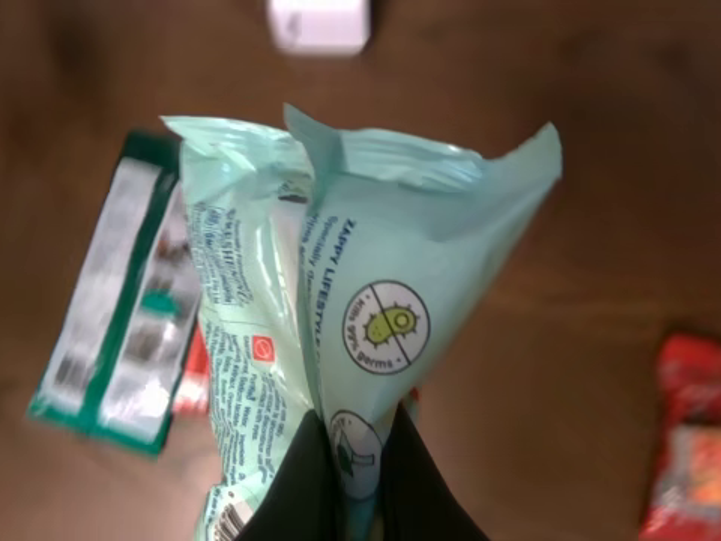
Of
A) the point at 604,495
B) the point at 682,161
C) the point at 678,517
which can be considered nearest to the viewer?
the point at 678,517

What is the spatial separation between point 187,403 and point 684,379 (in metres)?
0.42

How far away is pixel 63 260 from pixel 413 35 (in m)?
0.42

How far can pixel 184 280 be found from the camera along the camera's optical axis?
0.45 meters

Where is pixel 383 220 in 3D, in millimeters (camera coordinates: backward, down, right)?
(-89, -9, 4)

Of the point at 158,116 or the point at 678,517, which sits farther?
the point at 158,116

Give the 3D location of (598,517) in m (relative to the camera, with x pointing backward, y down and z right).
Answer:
(-0.417, 0.210, 0.201)

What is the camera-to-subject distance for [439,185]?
0.10m

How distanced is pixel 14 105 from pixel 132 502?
0.43m

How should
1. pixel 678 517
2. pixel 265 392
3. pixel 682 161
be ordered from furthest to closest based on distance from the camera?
pixel 682 161, pixel 678 517, pixel 265 392

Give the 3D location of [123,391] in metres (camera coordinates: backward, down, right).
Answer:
(-0.447, 0.113, -0.221)

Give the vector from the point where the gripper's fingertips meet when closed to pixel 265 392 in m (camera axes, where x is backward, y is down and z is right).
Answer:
(-0.018, -0.006, -0.019)

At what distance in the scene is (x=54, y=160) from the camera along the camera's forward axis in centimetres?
49.8

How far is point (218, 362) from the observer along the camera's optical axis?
0.12m

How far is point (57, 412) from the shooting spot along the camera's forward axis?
0.45 metres

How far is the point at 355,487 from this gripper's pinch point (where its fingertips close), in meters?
0.01

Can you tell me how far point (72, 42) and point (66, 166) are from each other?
14.0 cm

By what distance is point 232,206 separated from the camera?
4.43 inches

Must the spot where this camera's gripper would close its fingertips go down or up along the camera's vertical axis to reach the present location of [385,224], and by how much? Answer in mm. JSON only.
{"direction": "up", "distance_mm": 43}

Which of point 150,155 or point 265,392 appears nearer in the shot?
point 265,392

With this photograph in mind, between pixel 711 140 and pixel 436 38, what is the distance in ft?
0.89

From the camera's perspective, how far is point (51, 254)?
0.48 m

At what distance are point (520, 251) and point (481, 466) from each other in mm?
194

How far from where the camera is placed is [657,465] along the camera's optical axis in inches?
16.01

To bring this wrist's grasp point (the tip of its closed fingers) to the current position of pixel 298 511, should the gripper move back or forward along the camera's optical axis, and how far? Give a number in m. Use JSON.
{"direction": "back", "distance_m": 0.037}

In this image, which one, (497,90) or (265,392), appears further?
(497,90)

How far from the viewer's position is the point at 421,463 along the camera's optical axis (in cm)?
6.9
